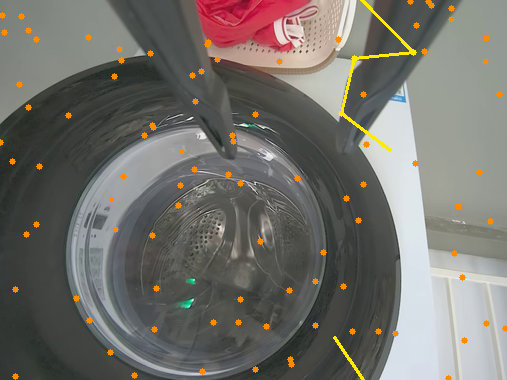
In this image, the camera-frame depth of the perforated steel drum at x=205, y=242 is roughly thirty-eight centimetres.
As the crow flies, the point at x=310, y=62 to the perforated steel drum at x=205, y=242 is thirty-four centimetres.
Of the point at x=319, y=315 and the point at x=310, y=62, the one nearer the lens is the point at x=319, y=315.
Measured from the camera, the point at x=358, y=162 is thirty-five centimetres away.
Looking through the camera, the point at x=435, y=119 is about sixty-one centimetres away.
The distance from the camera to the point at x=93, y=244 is thirty-six centimetres.
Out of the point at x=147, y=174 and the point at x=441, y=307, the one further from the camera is the point at x=441, y=307.
